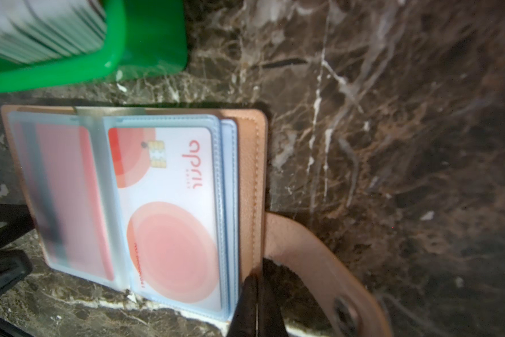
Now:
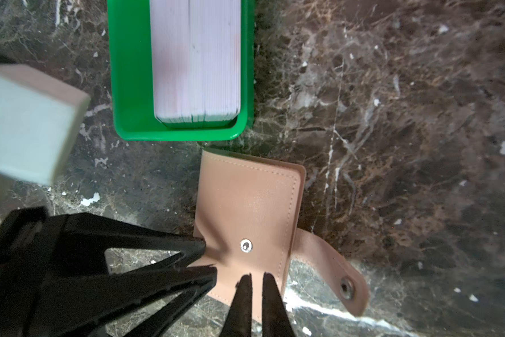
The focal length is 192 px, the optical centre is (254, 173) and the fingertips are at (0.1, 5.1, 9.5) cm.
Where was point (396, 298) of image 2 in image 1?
[416, 326]
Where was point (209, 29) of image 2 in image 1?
out of view
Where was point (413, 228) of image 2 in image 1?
[453, 226]
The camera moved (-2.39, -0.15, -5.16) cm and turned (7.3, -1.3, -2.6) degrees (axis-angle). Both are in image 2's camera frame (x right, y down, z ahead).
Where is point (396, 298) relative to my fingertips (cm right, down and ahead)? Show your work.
In image 1: (416, 326)
Lens distortion: small
With the camera's turn undone = (416, 326) rotated by (-7.3, 1.3, 2.6) degrees = (436, 384)
Disparity in y = 384 - 298 = 86 px
Pixels from centre = 384 - 173 = 211 px
Depth = (focal length * move down - pixels from centre * move ahead) / disparity = (192 * (-0.15) - 211 * (-5.16)) / 86 = (-28.8 - (-1088.76)) / 86 = 1059.96 / 86 = 12.3 cm
Right of the camera ~ 9.1 cm
Down from the camera ~ 7.5 cm
From the fingertips = (right, down, depth) - fingertips = (9.1, 7.5, 12.3) - (0.1, 5.1, 9.5) = (9.0, 2.4, 2.8) cm
Between the fingers? no
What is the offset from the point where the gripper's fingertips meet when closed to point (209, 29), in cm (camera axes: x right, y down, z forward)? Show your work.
In image 1: out of view, so can't triangulate
Estimated depth ~ 9.7 cm
Right of the camera ~ -2.3 cm
Down from the camera ~ -6.8 cm
From the fingertips = (right, down, depth) - fingertips = (-2.3, -6.8, 9.7) - (0.1, 5.1, 9.5) = (-2.4, -11.9, 0.2) cm
Between the fingers? no
